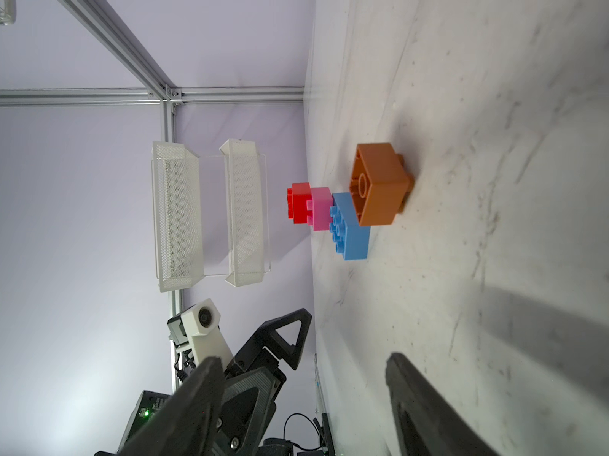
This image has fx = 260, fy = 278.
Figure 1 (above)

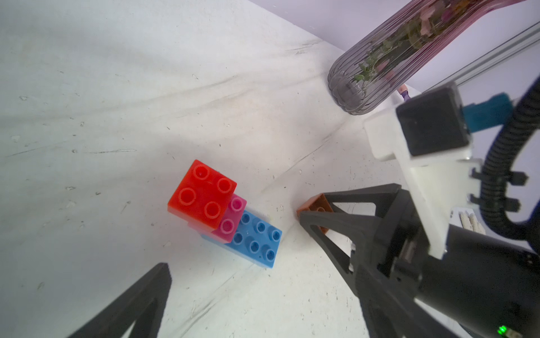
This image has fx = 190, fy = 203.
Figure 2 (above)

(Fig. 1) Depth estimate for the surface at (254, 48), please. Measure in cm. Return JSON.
{"result_cm": 54.4}
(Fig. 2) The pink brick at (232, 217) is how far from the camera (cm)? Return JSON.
{"result_cm": 13.9}
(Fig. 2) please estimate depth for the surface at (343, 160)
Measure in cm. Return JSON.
{"result_cm": 28.8}
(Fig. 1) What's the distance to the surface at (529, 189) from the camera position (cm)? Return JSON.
{"result_cm": 7.0}
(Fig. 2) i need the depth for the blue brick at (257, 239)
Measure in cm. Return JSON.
{"result_cm": 16.5}
